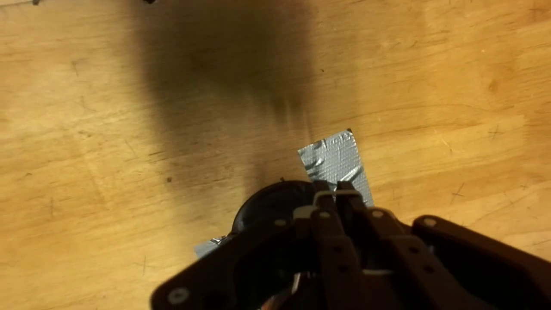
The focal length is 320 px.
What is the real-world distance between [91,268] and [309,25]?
268 millimetres

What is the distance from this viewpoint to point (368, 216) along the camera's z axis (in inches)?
4.98

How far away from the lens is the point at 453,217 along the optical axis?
1.025 ft

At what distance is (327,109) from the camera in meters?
0.26

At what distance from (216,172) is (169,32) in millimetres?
109

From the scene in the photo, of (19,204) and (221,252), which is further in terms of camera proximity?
(19,204)

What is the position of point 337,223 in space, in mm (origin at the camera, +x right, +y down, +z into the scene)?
(24, 26, 122)

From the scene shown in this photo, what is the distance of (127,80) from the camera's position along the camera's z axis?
0.735 feet

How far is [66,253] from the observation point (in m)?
0.26

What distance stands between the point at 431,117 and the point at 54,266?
343mm

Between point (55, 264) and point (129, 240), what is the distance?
0.208 feet

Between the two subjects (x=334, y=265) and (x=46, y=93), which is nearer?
(x=334, y=265)

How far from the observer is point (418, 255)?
94 millimetres

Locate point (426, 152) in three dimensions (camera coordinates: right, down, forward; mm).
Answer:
(135, -4, 283)

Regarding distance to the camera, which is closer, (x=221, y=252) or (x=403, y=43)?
(x=221, y=252)

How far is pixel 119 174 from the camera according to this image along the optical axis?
247mm

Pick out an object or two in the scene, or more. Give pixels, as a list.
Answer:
- pale rubber band (325, 192)

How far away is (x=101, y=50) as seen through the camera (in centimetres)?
21.5
